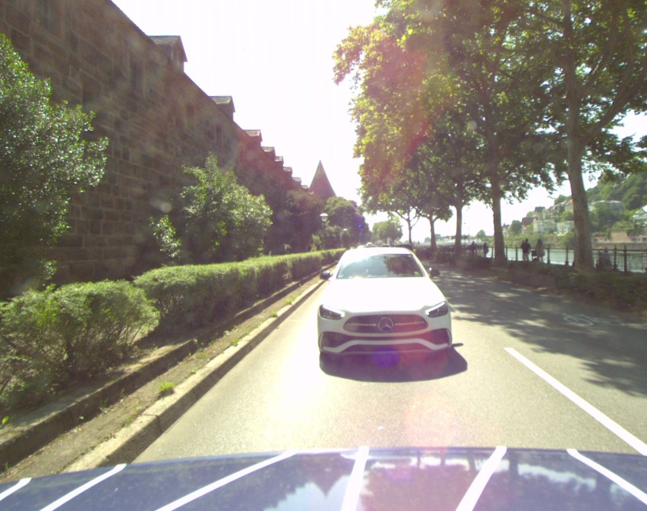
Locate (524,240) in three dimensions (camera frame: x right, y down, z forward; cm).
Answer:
(1242, -94, 2367)

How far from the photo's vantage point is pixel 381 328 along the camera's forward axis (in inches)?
207

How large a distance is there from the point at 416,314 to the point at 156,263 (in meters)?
10.4

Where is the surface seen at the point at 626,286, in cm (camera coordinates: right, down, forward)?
(689, 70, 854)

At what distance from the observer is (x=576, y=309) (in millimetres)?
9763

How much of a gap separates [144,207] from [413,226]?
6351 cm

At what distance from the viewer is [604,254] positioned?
18.9 meters

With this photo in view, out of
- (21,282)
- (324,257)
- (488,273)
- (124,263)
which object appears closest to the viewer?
(21,282)

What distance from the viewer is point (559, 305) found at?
10.3 metres

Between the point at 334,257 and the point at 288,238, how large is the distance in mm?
10921

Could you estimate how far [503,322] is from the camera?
26.6 ft

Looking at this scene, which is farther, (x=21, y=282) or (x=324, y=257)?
(x=324, y=257)

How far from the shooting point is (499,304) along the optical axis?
10.5m

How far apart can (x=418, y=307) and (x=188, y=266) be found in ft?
34.1

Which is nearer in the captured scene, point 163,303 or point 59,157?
point 163,303

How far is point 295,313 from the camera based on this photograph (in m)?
9.76

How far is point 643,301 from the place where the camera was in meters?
7.98

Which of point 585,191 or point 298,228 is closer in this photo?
point 585,191

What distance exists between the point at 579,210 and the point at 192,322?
14152mm

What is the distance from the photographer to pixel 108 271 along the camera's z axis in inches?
520

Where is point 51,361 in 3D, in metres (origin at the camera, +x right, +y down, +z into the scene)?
(-2.19, 0.86, 3.59)

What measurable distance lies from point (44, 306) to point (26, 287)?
7.58 metres

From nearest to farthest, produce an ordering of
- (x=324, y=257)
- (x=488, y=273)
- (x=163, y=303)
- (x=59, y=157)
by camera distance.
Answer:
(x=163, y=303), (x=59, y=157), (x=488, y=273), (x=324, y=257)
